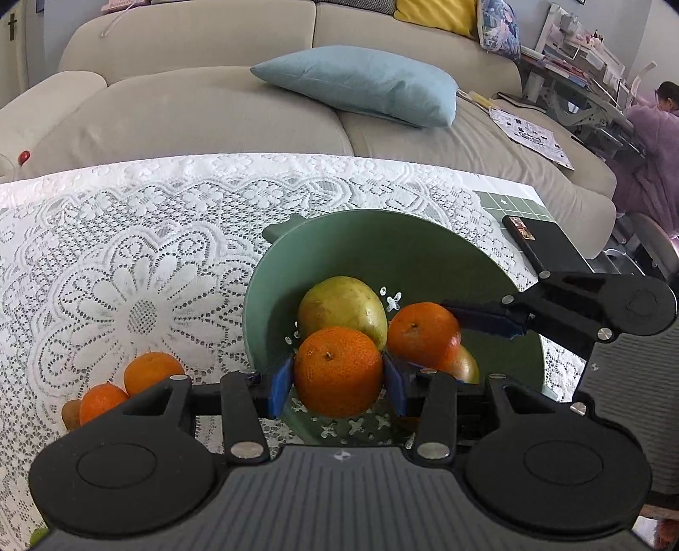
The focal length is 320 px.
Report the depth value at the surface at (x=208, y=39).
approximately 29.7 inches
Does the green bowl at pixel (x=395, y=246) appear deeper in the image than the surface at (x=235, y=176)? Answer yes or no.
no
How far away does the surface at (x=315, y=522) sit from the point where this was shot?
approximately 1.6 inches
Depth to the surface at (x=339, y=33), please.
approximately 34.1 inches
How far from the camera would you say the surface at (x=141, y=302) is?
approximately 9.4 inches
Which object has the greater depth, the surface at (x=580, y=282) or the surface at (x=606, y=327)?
the surface at (x=580, y=282)
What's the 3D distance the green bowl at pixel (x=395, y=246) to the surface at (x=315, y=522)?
approximately 9.1 inches
